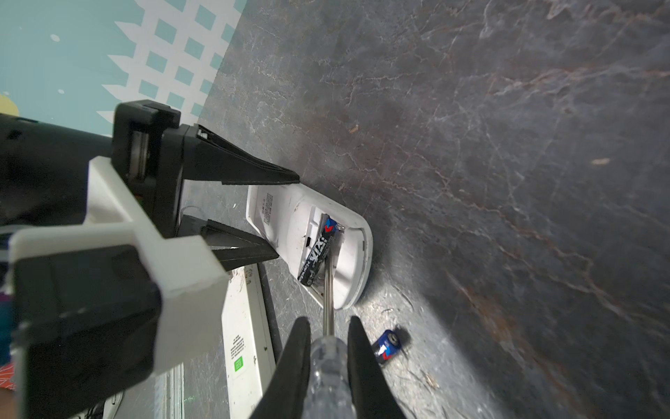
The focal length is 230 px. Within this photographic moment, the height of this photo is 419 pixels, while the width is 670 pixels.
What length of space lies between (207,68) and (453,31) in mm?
549

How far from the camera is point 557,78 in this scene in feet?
0.306

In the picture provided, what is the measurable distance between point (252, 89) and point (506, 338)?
33.9 centimetres

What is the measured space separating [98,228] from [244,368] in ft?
0.528

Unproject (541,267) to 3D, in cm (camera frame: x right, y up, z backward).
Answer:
(7.9, -2.3, -8.7)

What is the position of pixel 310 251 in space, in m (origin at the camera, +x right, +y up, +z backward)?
(-0.012, -0.030, -0.145)

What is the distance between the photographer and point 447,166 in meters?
0.118

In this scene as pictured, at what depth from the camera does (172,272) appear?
0.072m

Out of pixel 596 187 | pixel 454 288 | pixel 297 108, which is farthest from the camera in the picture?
pixel 297 108

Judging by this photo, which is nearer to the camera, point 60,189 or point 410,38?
point 60,189

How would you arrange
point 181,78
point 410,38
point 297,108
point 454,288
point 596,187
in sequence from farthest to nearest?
1. point 181,78
2. point 297,108
3. point 410,38
4. point 454,288
5. point 596,187

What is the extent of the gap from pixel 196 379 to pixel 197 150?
11.45 inches

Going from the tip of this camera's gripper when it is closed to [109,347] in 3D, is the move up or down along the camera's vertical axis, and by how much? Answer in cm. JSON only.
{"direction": "up", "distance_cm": 1.6}

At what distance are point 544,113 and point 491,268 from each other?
6.2cm

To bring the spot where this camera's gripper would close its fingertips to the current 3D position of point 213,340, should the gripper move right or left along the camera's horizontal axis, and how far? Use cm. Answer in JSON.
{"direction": "left", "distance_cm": 4.1}

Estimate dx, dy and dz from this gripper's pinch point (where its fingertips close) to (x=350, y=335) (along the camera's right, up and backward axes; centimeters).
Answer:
(0.8, 0.8, 1.6)

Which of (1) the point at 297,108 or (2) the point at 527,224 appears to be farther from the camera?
(1) the point at 297,108

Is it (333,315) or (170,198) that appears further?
(170,198)

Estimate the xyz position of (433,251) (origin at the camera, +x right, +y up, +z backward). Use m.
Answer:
(0.051, -0.023, -0.115)

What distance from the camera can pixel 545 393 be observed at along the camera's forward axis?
81 mm

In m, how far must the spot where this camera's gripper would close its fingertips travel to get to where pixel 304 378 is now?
0.030

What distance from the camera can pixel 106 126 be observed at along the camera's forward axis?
519mm

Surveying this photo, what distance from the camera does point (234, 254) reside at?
0.167m

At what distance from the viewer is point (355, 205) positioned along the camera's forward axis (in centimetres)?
15.5

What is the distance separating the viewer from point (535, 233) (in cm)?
9.0

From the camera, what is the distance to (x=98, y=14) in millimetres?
402

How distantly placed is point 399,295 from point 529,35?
0.126 metres
